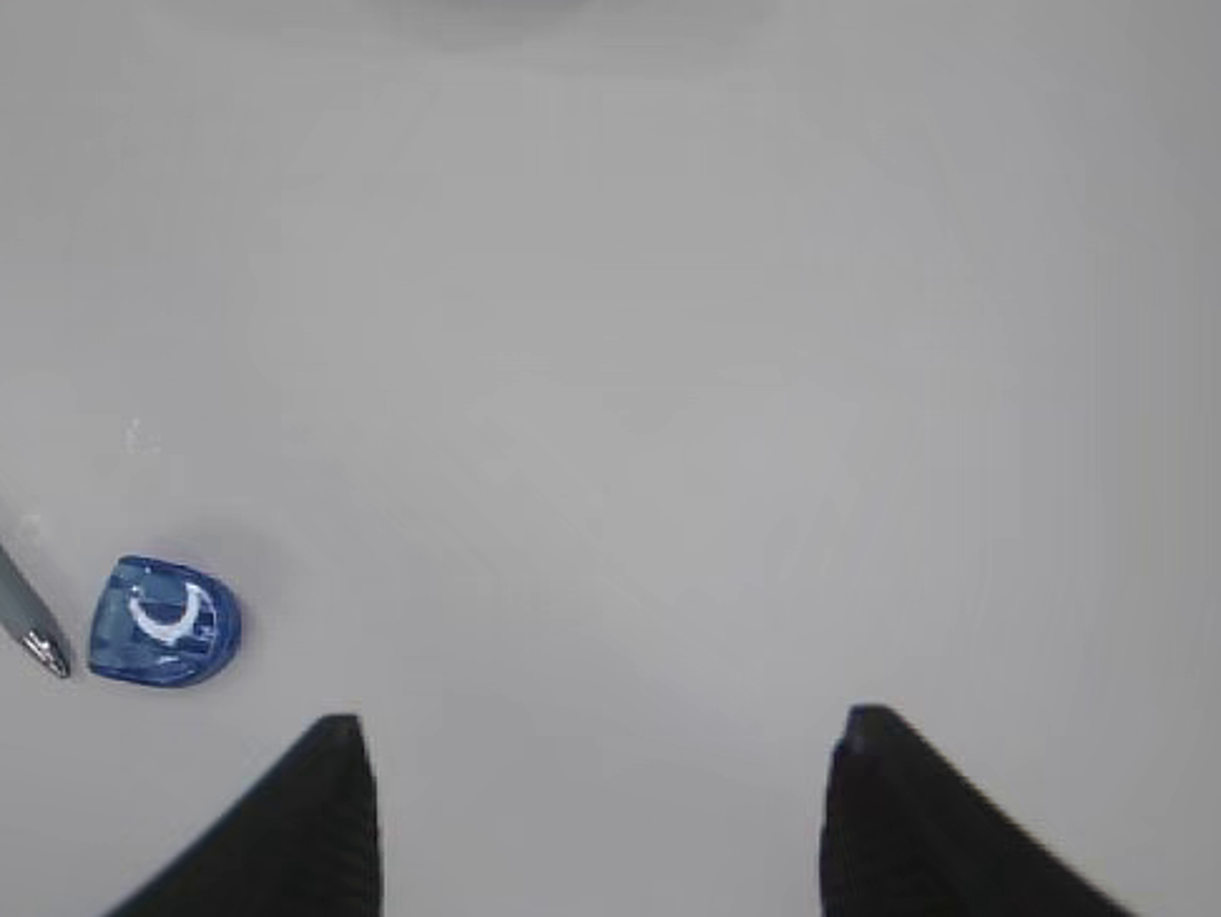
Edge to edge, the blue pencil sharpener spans forty-one millimetres.
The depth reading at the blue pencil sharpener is three hundred fifty-nine millimetres.
